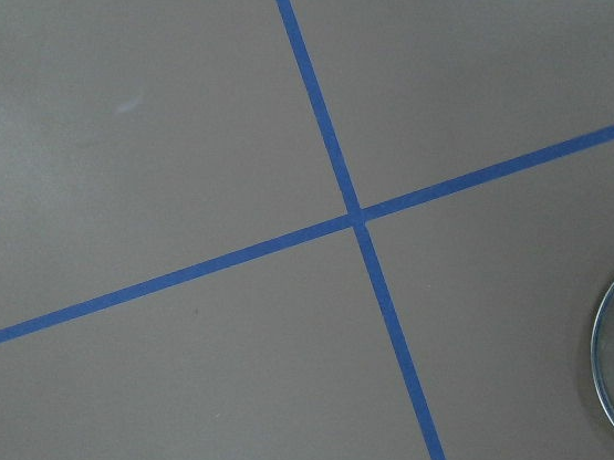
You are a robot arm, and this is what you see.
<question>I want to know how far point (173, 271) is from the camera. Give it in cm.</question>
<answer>39.8 cm</answer>
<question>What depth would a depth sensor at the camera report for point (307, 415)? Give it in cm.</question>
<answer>38.4 cm</answer>
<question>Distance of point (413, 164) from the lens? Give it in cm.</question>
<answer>38.9 cm</answer>
